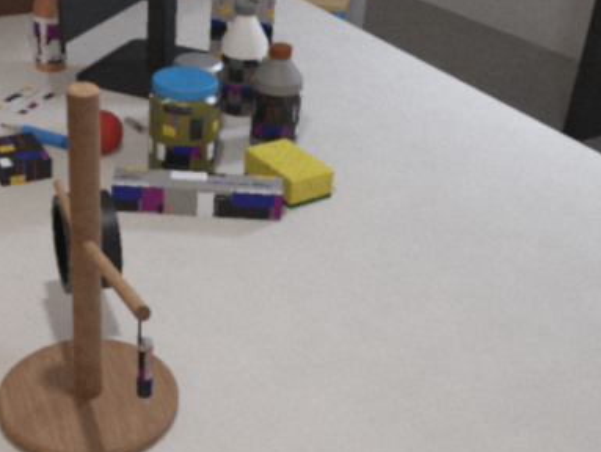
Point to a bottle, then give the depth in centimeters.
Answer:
(47, 27), 144.5 centimeters

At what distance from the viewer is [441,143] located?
1379 mm

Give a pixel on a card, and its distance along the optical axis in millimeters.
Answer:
[24, 101], 1378 millimeters

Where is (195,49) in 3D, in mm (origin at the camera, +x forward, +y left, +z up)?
(1599, 178, 299)

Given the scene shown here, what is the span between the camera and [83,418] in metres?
0.798

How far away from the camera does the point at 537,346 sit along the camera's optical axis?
978mm

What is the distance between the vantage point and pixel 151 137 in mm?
1175

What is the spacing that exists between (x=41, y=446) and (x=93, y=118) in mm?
275

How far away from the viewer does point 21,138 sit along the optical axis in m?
1.208

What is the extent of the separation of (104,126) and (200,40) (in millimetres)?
501

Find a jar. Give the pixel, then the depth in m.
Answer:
(184, 120), 1.141 m

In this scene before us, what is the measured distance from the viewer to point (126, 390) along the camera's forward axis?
0.835 meters

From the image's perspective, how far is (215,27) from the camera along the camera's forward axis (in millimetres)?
1419

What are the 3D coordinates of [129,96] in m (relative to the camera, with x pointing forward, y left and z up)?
(1.428, 0.259, 0.196)

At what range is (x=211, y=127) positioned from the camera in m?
1.167

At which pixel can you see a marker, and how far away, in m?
[41,135], 1.255 m

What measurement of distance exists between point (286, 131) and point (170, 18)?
12.83 inches
